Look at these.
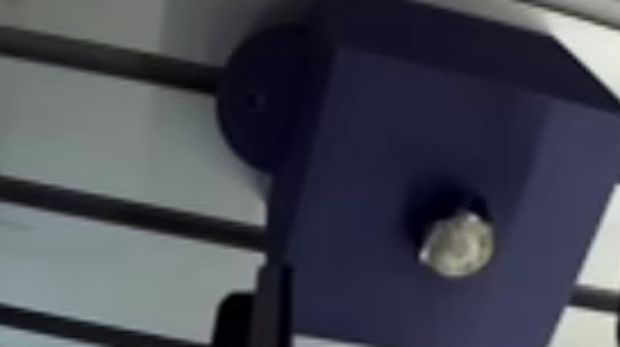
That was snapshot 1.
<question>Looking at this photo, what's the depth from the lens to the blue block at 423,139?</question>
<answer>Looks like 19.5 centimeters.</answer>
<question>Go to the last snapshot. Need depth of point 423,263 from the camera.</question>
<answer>That's 20.8 centimeters.</answer>
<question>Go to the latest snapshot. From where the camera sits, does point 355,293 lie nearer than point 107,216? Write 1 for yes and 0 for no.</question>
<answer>1</answer>
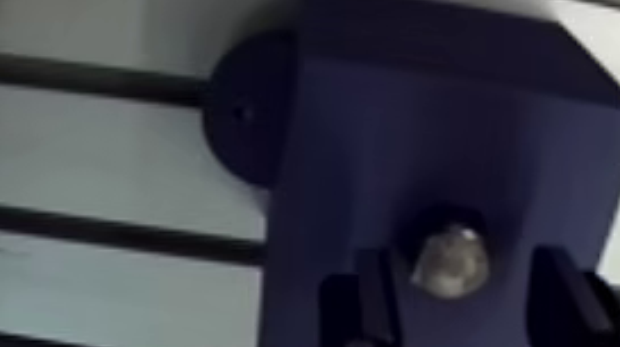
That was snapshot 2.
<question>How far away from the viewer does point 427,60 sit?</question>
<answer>Looks like 18.4 centimeters.</answer>
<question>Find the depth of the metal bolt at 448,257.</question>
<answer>It's roughly 18.1 centimeters from the lens.</answer>
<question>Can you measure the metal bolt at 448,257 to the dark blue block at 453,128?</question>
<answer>The distance is about 2.7 centimeters.</answer>
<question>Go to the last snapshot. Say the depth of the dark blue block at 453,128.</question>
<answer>Approximately 17.8 centimeters.</answer>
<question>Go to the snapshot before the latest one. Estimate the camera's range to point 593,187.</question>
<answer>Close to 20.3 centimeters.</answer>
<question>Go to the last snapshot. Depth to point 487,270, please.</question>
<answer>It's roughly 18.3 centimeters from the lens.</answer>
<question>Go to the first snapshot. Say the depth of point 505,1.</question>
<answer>Maybe 25.4 centimeters.</answer>
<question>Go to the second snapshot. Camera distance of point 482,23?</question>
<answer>The camera is 22.0 centimeters from point 482,23.</answer>
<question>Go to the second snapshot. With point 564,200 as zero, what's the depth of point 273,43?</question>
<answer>Point 273,43 sits 4.3 centimeters further back.</answer>
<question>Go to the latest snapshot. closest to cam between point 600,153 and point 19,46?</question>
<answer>Point 600,153 is in front.</answer>
